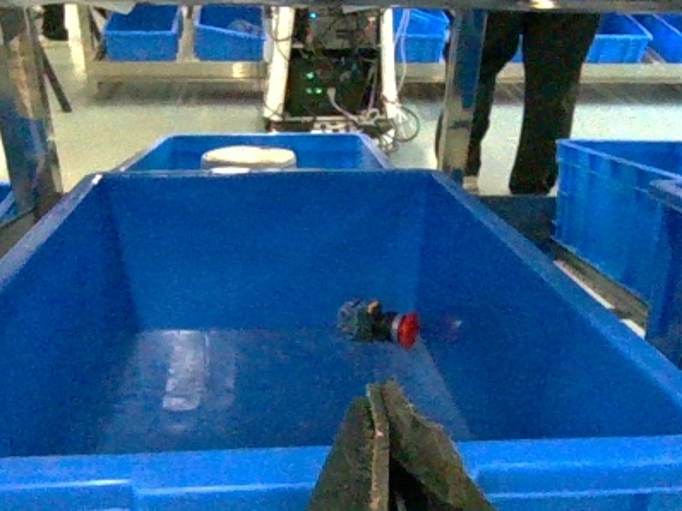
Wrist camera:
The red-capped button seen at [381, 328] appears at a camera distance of 704 millimetres.
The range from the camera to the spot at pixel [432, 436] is 86 millimetres.
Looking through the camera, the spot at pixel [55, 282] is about 493 millimetres away.
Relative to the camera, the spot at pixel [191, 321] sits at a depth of 725 millimetres.
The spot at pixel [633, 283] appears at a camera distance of 906 millimetres.
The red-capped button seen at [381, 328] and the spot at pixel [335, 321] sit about 59 millimetres from each other.
